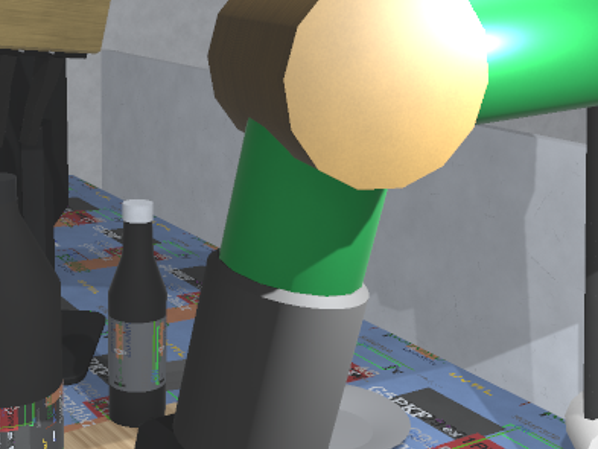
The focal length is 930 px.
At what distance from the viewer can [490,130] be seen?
1174 mm

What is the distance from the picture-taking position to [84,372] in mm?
1045

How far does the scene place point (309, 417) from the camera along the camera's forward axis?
0.313m

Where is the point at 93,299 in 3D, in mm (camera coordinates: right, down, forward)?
(-293, 106, 1305)

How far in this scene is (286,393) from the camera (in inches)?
12.04

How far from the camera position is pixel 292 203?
11.51 inches

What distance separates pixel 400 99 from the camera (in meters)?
0.277

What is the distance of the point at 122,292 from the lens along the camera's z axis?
909 mm

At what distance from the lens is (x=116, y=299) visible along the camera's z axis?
0.912 metres

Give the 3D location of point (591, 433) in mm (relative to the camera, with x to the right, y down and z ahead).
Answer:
(232, 167, 763)

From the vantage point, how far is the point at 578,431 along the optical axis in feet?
2.578

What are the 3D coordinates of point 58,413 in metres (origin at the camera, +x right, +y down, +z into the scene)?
(-0.178, 0.140, 0.673)
